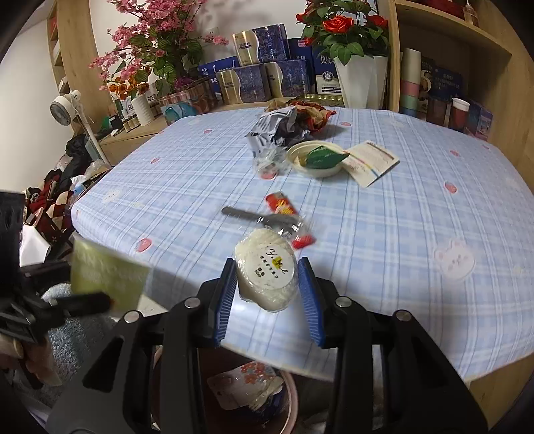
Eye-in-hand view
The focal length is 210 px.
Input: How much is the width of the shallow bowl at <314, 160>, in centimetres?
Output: 2.8
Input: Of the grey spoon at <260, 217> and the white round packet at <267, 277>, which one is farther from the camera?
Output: grey spoon
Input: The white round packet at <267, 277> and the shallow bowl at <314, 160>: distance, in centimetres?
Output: 18.6
